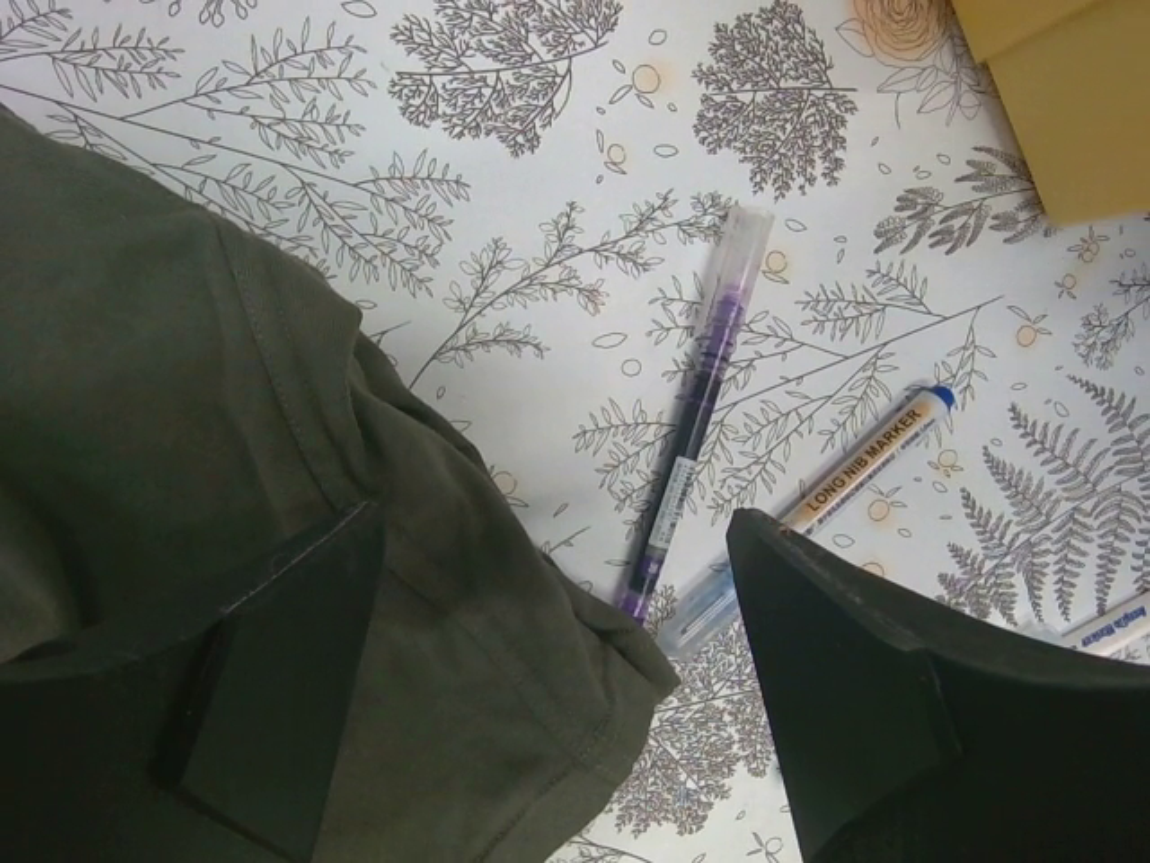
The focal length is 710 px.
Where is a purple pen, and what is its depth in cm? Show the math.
Position in the image: (692, 423)
Endpoints: (624, 610), (751, 209)
Size in the image = √((751 - 624)² + (610 - 209)²) = 421 px
True size ≈ 13.5 cm
Distance = focal length · true size / size in the image = 710 · 13.5 / 421 = 22.8 cm
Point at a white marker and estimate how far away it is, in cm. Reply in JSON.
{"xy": [872, 452], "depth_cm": 24.0}
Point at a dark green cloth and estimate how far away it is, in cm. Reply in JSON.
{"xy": [218, 542], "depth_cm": 17.9}
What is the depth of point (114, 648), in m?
0.074
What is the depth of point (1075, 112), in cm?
22.3
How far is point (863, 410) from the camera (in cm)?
24.9
